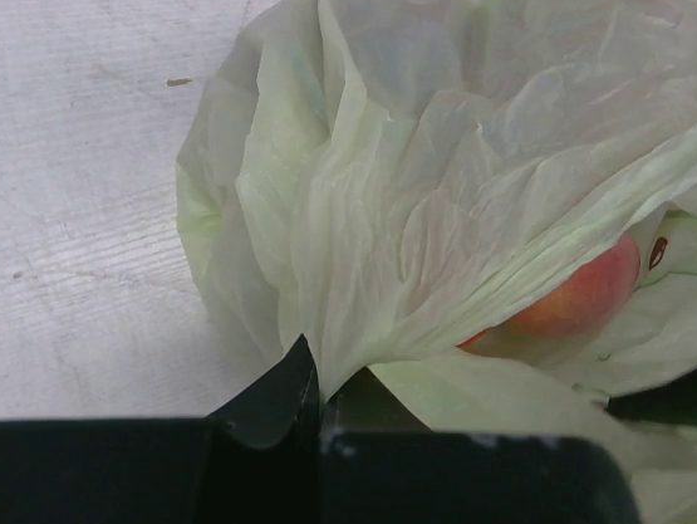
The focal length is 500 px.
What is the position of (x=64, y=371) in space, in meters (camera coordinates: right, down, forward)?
(-0.136, 0.052, 0.232)

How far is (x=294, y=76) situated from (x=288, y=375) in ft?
0.443

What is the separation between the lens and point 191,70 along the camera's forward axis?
259 mm

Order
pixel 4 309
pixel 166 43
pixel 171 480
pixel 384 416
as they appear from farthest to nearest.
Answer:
1. pixel 166 43
2. pixel 4 309
3. pixel 384 416
4. pixel 171 480

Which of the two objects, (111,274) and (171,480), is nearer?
(171,480)

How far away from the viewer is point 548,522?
2.9 cm

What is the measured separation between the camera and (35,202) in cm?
23.4

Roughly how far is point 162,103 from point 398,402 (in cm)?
22.4

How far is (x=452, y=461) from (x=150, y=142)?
0.255 m

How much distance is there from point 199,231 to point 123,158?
0.180 ft

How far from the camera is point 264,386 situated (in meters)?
0.093

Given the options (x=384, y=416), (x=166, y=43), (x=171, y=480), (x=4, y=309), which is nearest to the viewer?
(x=171, y=480)

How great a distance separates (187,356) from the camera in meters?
0.249

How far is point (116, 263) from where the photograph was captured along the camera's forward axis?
0.242 m

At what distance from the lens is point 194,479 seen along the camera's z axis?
3.2 centimetres

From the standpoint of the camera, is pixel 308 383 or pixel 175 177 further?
pixel 175 177

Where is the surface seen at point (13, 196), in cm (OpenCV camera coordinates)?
(-15.8, -3.1, 23.1)

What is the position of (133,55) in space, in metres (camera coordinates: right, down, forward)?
(-0.109, -0.105, 0.252)

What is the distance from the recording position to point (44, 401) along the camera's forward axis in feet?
0.750

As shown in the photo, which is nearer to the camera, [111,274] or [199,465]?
[199,465]

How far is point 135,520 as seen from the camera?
0.094 ft

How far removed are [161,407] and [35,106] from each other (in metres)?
0.158

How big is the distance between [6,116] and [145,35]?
77 millimetres
